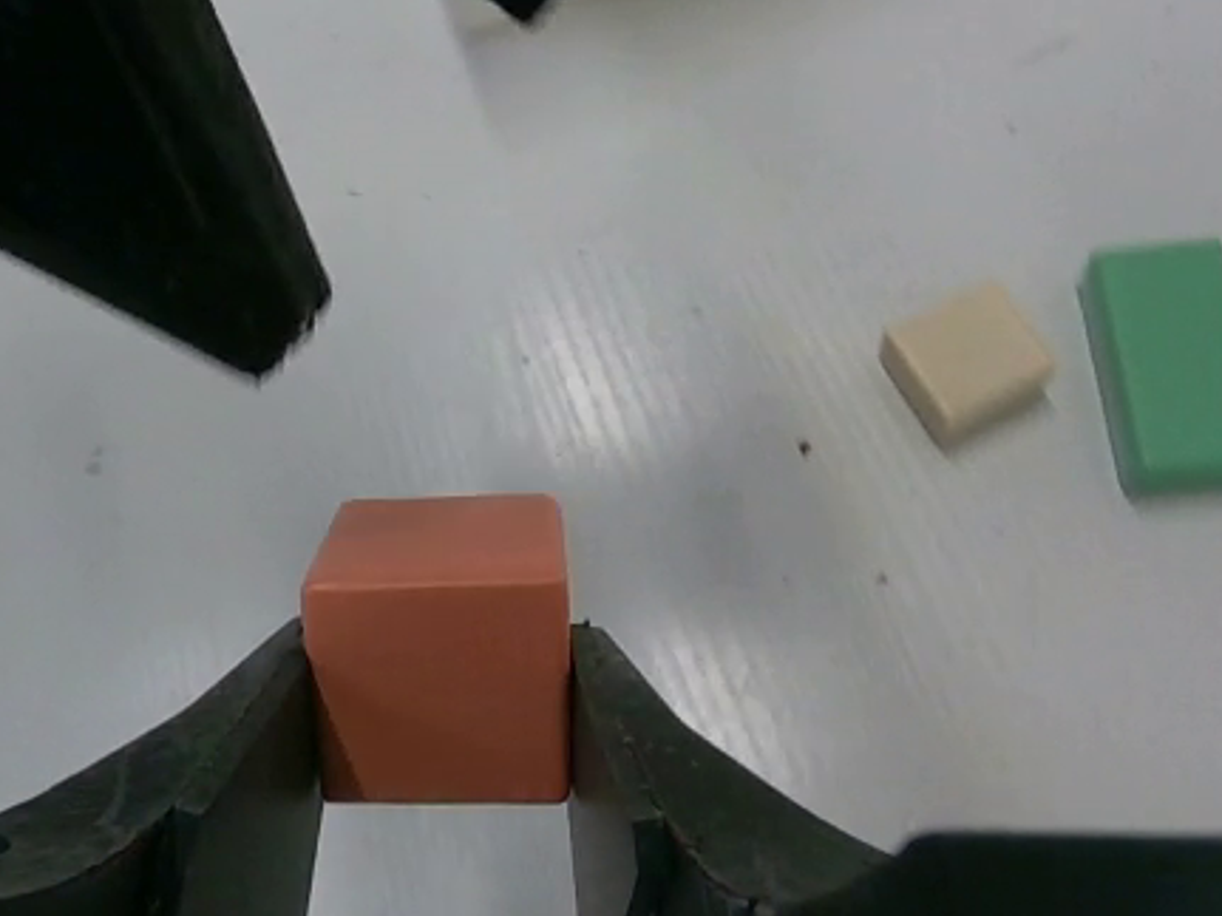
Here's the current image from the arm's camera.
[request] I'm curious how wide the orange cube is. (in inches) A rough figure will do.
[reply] 1
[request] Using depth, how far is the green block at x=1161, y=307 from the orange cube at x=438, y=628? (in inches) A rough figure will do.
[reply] 9
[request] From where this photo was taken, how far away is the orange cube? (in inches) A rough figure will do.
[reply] 5
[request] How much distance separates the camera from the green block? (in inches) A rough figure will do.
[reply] 10
